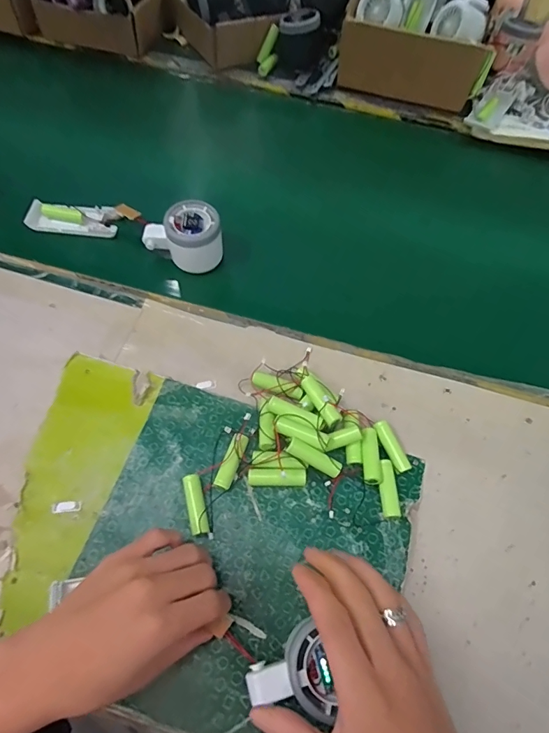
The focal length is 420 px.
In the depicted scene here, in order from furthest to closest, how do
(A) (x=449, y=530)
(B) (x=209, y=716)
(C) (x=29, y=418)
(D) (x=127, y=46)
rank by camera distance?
(D) (x=127, y=46)
(C) (x=29, y=418)
(A) (x=449, y=530)
(B) (x=209, y=716)

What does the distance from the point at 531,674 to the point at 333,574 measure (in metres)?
0.19

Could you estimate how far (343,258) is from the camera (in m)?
0.78

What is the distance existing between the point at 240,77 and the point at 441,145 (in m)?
0.31

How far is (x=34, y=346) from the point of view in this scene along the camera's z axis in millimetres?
419

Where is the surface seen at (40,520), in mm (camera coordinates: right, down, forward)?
(-191, 126, 332)

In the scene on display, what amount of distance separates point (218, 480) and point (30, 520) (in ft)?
0.51

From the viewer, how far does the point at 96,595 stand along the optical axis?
24.2 cm

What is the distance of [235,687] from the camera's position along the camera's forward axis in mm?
279

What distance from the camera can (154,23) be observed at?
0.69 metres

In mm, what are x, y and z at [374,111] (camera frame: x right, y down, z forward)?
(144, -366, 641)

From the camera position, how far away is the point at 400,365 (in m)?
0.42

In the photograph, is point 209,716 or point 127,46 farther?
point 127,46

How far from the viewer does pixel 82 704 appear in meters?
0.22

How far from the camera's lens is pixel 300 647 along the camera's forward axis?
25.1cm

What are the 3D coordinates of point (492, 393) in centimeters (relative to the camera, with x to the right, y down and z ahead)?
(20.9, 2.8, 40.2)

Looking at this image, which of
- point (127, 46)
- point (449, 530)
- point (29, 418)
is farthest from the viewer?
point (127, 46)

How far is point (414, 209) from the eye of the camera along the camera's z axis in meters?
0.69

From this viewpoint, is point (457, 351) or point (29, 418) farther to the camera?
point (457, 351)

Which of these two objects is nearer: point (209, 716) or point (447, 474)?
point (209, 716)

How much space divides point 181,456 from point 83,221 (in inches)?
12.58

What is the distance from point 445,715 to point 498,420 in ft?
0.84

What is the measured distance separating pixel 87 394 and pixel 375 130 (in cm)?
56.2
